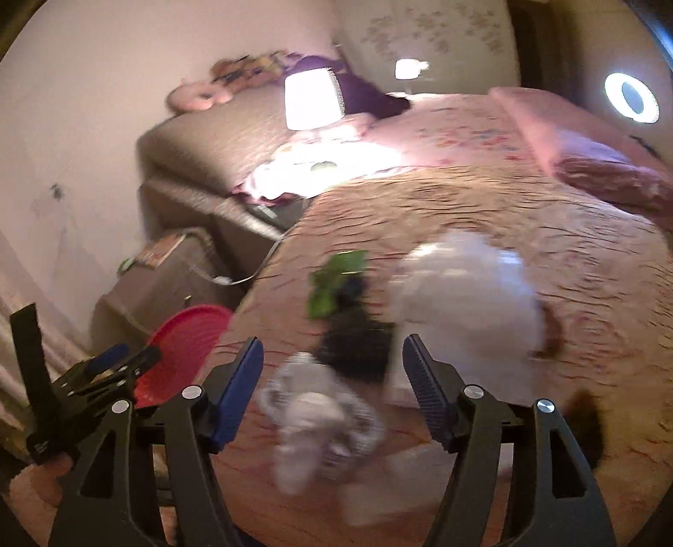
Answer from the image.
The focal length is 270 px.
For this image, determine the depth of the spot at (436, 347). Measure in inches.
It's about 6.2 in away.

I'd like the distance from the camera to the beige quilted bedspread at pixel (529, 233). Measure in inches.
Close to 9.4 in.

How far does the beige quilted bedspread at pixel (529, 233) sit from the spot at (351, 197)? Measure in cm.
My estimate is 24.2 cm.

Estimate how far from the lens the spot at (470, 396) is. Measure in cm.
6.9 cm or so.

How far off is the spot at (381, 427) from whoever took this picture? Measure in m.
It's about 0.152 m away.

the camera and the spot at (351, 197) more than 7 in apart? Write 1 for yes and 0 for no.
1

